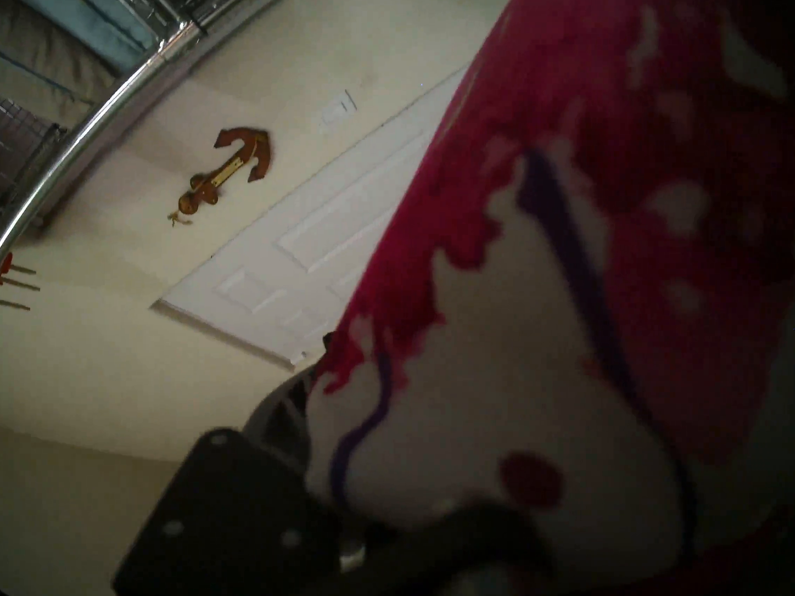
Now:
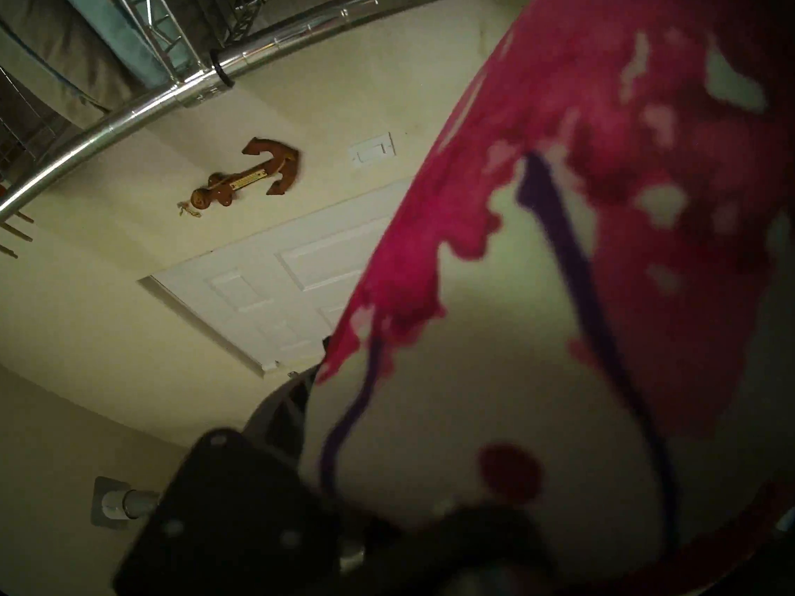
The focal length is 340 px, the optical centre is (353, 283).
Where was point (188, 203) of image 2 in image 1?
[178, 213]
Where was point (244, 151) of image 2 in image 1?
[216, 146]
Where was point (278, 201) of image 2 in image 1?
[261, 185]
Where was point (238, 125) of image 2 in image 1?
[204, 122]
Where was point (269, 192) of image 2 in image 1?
[250, 179]
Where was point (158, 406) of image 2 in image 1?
[202, 432]
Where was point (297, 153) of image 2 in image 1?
[266, 133]
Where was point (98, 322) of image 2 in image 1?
[123, 362]
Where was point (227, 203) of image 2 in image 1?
[214, 201]
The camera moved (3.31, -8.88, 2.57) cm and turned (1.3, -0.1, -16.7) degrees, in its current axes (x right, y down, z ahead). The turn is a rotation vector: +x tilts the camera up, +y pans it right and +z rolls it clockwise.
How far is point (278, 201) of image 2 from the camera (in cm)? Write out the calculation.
Match in image 1: (261, 185)
Lens distortion: small
With the camera's turn undone = (261, 185) rotated by (-1.3, 0.1, 16.7) degrees = (293, 171)
Shift in y = 171 - 201 = -30 px
Pixels from centre = 171 - 283 = -112 px
Depth = (focal length * move down - pixels from centre * move ahead) / shift = (340 * (-8.88) - (-112) * 2.57) / (-30) = (-3019.2 - (-287.84)) / (-30) = -2731.36 / (-30) = 91.0 cm
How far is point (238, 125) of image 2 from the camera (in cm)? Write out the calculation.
Match in image 1: (204, 122)
Lens distortion: too large to triangulate
Depth by eye ~ 74.9 cm
